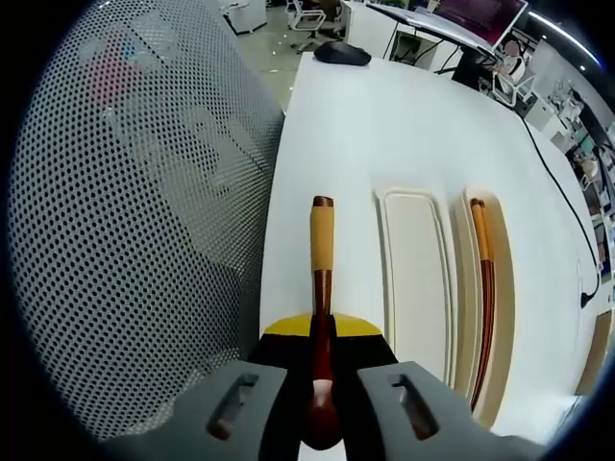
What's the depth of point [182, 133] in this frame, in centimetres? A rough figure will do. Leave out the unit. 9
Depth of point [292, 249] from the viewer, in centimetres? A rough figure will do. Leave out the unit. 14
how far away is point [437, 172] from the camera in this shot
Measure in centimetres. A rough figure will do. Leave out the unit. 18
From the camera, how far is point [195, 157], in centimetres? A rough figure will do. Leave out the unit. 10
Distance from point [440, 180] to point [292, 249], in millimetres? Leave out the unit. 156
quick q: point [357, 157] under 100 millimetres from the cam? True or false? False
